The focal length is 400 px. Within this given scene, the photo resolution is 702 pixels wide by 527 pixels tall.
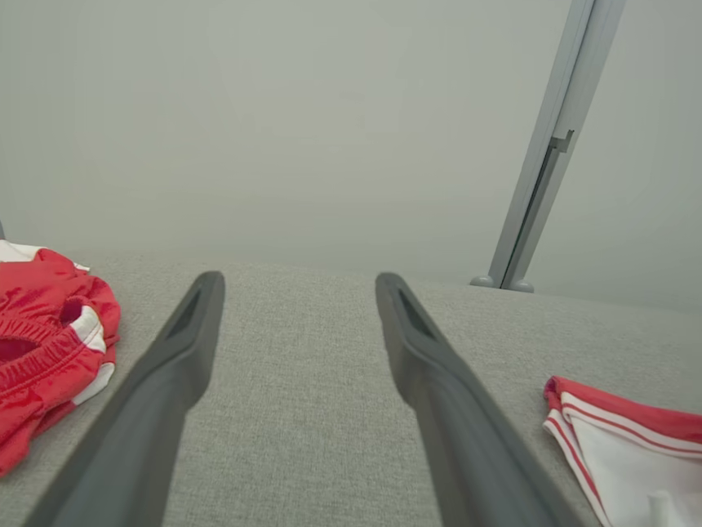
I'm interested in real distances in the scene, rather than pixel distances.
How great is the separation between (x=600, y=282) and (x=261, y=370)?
2.270ft

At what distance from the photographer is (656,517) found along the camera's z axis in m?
0.21

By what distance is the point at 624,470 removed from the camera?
0.23 meters

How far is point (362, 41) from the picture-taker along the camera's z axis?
1.893 ft

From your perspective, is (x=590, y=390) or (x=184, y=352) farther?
(x=590, y=390)

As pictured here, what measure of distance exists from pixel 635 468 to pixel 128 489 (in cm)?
27.7

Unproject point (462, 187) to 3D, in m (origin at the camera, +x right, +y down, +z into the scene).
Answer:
(0.181, -0.124, 0.672)

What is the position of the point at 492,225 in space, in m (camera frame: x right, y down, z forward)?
(0.238, -0.063, 0.701)

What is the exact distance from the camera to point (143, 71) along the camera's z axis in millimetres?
594

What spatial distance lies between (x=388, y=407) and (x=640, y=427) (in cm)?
15.4

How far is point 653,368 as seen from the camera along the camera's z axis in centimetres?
33.0

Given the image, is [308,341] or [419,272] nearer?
[308,341]

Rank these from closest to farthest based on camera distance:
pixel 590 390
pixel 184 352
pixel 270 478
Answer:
pixel 184 352
pixel 270 478
pixel 590 390

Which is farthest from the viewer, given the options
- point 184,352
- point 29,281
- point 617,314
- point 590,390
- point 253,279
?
point 617,314

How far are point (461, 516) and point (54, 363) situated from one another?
0.772 feet

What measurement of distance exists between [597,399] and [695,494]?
0.07 metres

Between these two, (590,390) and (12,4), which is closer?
(590,390)

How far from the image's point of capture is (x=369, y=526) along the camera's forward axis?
187 millimetres

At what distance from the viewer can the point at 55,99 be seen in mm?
612

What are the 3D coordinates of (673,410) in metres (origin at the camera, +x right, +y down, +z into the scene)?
(0.219, 0.101, 0.286)

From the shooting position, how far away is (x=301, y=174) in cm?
66.5

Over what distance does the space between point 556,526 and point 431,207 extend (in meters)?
0.66

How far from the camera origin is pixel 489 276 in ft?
2.44
